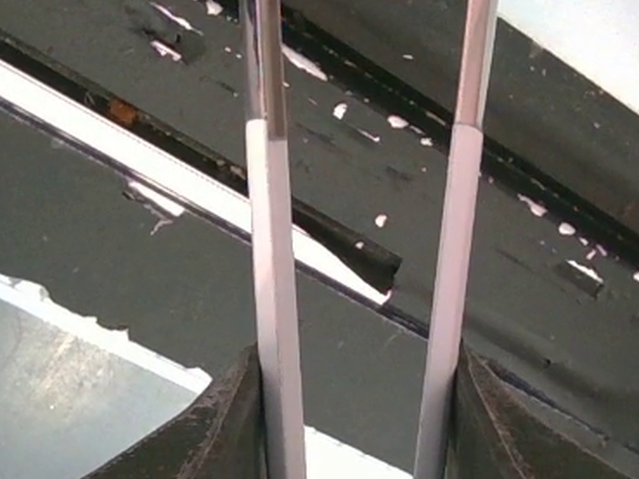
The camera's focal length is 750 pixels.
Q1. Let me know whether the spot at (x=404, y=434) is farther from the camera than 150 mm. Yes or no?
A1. Yes

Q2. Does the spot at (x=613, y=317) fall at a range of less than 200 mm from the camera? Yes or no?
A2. No

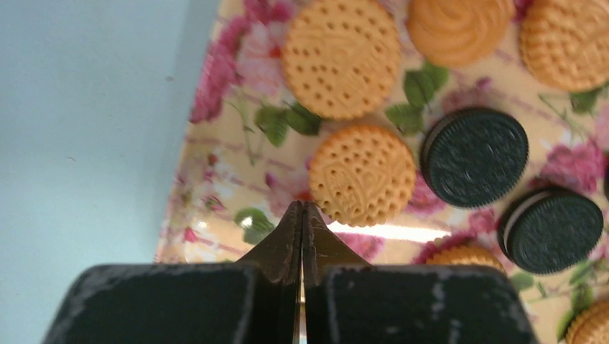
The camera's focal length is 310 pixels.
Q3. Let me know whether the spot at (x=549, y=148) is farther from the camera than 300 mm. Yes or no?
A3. No

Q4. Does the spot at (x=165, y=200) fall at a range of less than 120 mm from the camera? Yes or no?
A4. No

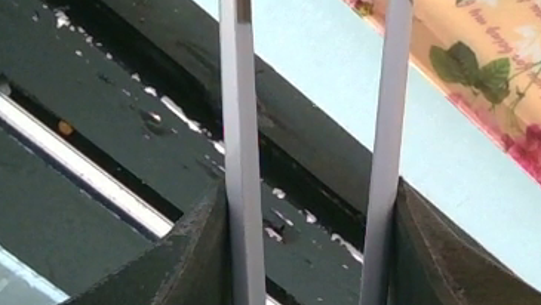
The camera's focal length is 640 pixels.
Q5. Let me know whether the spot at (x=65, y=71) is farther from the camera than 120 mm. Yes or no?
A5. Yes

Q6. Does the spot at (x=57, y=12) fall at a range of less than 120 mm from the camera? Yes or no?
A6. No

